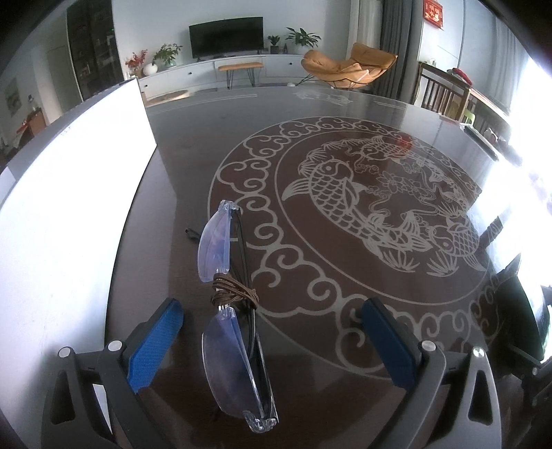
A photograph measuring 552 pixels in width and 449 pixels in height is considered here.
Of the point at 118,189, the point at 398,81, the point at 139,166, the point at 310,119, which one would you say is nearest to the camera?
the point at 118,189

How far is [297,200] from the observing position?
0.16 metres

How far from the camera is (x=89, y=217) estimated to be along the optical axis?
9.8cm

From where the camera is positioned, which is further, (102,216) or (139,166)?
(139,166)

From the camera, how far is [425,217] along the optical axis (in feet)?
0.50

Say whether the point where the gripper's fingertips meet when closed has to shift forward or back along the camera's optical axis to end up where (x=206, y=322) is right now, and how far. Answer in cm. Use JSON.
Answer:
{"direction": "back", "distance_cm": 2.4}

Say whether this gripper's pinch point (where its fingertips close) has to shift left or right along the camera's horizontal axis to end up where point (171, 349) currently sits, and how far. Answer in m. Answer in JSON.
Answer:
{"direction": "left", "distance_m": 0.054}

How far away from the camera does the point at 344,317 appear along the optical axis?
0.351 ft

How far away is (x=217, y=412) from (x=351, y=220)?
150 millimetres

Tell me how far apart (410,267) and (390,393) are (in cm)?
8.5

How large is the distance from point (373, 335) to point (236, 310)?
73mm

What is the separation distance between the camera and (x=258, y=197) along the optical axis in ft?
0.53

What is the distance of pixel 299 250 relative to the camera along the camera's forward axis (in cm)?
13.3

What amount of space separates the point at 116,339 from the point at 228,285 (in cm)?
8.5

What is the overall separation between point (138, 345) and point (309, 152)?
0.21m

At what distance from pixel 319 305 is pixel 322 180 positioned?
10.8 centimetres

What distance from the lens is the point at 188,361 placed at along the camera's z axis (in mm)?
93

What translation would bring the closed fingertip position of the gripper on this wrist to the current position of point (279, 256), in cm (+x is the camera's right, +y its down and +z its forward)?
(0.6, -2.4, 0.1)

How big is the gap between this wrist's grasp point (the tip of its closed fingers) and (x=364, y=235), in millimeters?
77

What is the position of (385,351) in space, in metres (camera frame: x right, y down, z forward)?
(0.050, 0.049, 0.074)

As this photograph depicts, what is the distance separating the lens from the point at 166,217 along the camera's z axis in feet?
0.50

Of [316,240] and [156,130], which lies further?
[156,130]

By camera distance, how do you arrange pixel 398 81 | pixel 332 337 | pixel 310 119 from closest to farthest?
pixel 332 337 < pixel 310 119 < pixel 398 81

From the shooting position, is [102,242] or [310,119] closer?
[102,242]

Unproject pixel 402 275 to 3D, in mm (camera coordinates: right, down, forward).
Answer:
(88, 24, 121)

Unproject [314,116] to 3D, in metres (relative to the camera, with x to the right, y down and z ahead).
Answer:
(0.063, -0.176, 0.263)

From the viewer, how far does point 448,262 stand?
12.4cm
